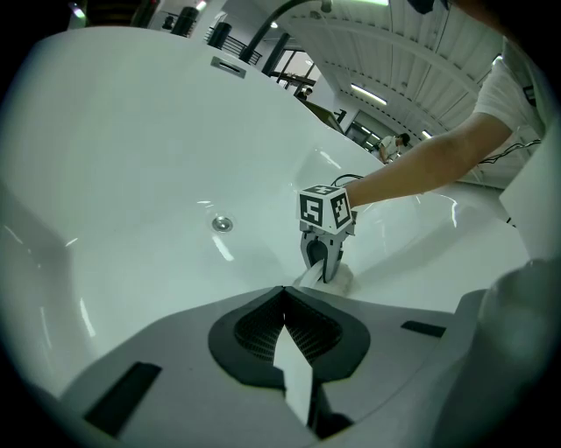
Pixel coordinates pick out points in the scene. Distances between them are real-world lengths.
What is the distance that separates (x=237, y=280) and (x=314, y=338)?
0.983 feet

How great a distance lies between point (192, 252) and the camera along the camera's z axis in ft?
1.02

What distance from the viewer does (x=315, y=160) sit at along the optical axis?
76.4 centimetres

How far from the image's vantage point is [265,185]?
2.088 feet

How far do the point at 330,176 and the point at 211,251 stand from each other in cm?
74.6

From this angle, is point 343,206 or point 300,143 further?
point 300,143

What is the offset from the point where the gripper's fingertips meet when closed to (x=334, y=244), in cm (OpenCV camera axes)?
(10.2, -1.0, 15.2)

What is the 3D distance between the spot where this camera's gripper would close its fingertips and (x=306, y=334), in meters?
0.04

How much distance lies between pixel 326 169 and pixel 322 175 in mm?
47

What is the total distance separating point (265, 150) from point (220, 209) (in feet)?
1.00

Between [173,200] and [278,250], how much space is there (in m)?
0.38

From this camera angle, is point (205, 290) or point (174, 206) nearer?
point (205, 290)

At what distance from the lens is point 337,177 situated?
2.447 feet

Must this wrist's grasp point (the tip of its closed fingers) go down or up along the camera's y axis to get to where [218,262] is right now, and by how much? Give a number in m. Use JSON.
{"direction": "down", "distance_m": 0.052}

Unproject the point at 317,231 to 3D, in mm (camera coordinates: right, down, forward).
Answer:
(76, 16, 270)

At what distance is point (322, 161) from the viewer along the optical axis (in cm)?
75.5

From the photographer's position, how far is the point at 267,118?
1.386 ft

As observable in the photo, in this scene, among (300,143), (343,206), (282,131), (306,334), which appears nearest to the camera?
(306,334)

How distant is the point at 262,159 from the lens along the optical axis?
53.5 centimetres

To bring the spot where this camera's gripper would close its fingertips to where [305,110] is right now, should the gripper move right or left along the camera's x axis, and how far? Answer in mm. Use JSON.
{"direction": "right", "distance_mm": 112}

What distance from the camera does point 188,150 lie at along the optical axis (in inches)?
11.57

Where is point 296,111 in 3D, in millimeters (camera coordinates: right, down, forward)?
(71, -517, 501)

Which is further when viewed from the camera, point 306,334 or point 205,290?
point 205,290

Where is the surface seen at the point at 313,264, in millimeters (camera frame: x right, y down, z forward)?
(80, 103, 318)

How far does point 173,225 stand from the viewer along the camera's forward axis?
0.32m

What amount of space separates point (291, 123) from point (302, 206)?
509mm

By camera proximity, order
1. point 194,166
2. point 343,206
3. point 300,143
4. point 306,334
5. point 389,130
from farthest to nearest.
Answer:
point 389,130
point 300,143
point 194,166
point 343,206
point 306,334
